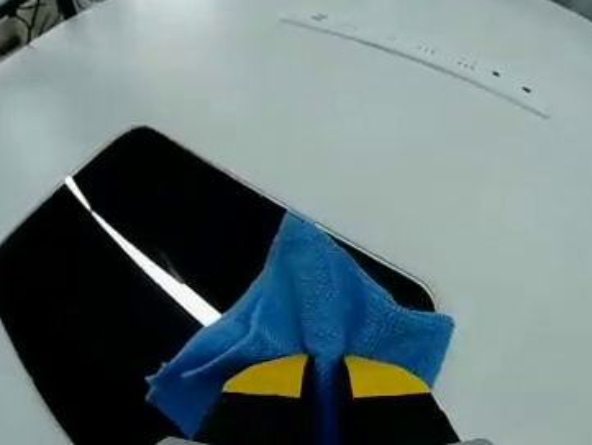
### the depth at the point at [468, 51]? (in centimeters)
approximately 30.8 cm

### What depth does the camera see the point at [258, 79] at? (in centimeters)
approximately 27.3 cm

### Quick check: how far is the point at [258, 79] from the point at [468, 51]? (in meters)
approximately 0.231 m

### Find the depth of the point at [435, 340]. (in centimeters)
approximately 12.5 cm

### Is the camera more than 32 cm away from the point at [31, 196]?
no

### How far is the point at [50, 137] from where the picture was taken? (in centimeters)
approximately 24.8 cm

